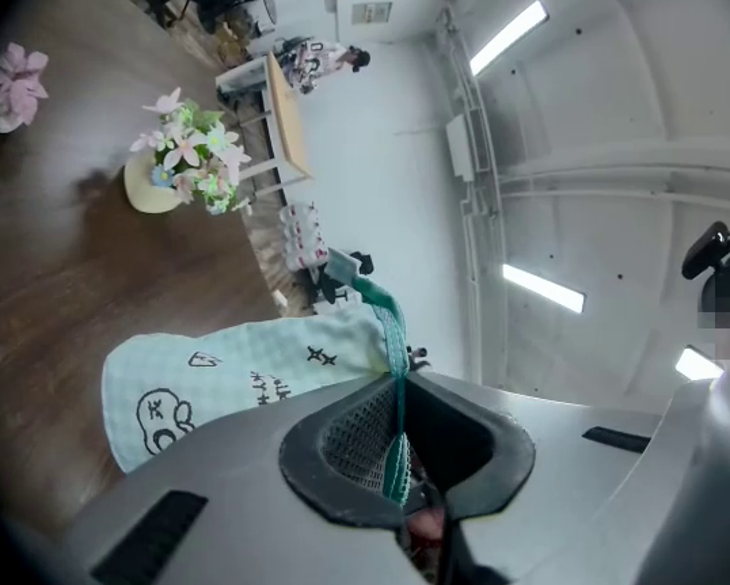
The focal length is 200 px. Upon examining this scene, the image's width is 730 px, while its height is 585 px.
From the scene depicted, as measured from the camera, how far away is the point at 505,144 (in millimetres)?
2190

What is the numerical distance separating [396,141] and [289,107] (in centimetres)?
201.6

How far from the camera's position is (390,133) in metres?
2.743

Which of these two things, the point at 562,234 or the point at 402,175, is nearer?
the point at 562,234

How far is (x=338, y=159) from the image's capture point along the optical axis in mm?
2879

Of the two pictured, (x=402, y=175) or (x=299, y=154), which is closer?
(x=299, y=154)

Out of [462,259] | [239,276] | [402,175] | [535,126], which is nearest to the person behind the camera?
[239,276]

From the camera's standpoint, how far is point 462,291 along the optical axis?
3.763 meters

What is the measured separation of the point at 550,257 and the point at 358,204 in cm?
310.0

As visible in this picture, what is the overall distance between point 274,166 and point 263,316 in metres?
1.300

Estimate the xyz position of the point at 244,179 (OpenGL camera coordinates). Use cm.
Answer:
(-138.4, 121.9, -198.7)

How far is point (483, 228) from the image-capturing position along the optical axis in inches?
121.53

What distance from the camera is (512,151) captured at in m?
2.122

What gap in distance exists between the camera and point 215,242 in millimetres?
465

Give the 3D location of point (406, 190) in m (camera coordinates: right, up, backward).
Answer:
(0.656, 1.683, -3.089)

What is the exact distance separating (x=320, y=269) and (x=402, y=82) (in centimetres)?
341.8

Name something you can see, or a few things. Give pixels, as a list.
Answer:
- pouch (215, 390)

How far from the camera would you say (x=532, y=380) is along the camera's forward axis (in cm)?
336.3
